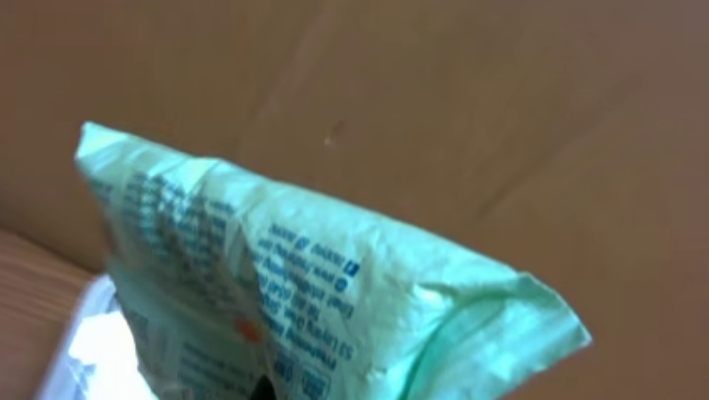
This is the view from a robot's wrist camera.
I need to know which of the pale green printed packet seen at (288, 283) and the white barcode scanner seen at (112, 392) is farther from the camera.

The white barcode scanner.

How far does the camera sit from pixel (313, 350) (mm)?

76 millimetres.

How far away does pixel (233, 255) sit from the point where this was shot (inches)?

3.4 inches.

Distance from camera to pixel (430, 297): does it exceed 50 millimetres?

Yes.

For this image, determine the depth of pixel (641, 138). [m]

0.269 metres.

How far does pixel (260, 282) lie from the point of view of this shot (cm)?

8.2 centimetres.

